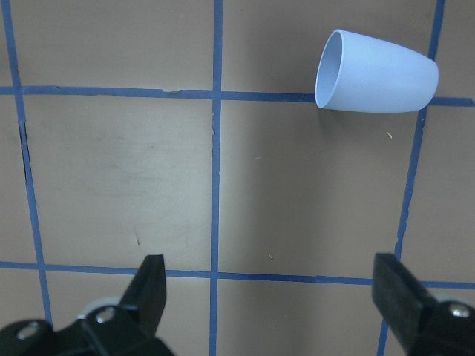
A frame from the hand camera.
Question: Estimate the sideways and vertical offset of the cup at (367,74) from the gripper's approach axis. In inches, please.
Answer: To center the cup at (367,74) on the tool axis, the gripper moves 3.9 inches right and 3.8 inches up.

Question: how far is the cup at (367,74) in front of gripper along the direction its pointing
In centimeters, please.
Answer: Estimated 18.9 centimeters.

